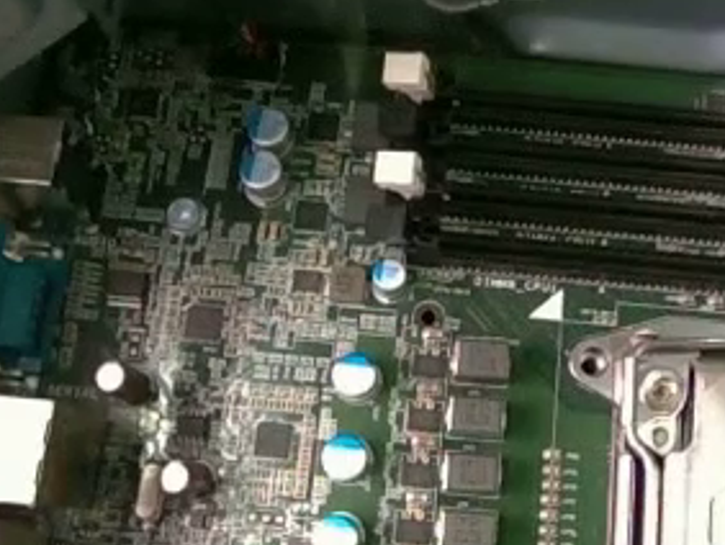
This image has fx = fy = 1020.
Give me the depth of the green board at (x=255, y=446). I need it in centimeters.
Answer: Close to 19.4 cm.
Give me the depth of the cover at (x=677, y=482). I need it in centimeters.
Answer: Close to 18.1 cm.
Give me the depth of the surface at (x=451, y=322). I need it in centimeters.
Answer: Close to 19.7 cm.
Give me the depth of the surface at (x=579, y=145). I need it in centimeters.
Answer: Close to 20.2 cm.
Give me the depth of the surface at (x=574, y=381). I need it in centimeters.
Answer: Close to 19.3 cm.
